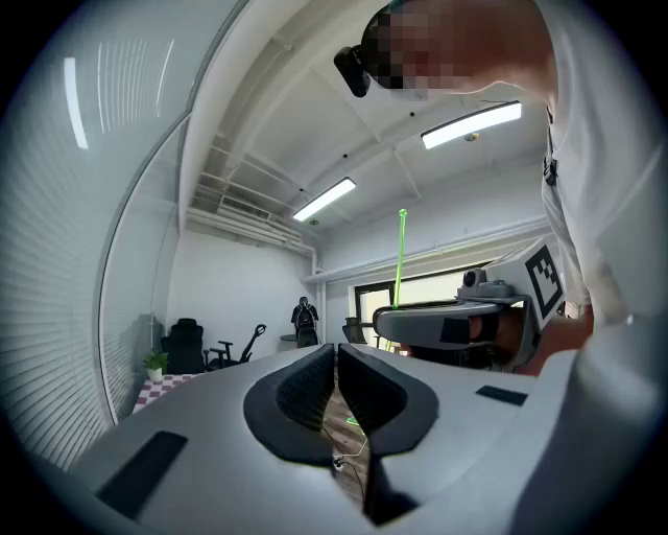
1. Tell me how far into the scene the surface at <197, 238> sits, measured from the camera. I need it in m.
about 2.298 m
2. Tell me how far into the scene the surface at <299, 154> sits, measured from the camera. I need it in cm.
about 202.0 cm
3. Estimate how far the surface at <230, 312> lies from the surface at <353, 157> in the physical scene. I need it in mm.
about 3368 mm
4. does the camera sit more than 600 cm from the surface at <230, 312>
no
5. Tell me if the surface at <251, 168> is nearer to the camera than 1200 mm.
no
